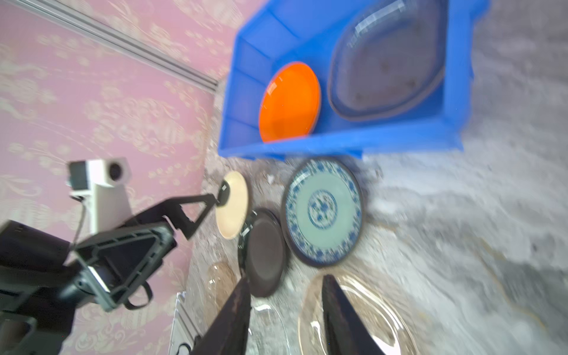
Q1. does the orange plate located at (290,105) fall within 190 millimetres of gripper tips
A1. No.

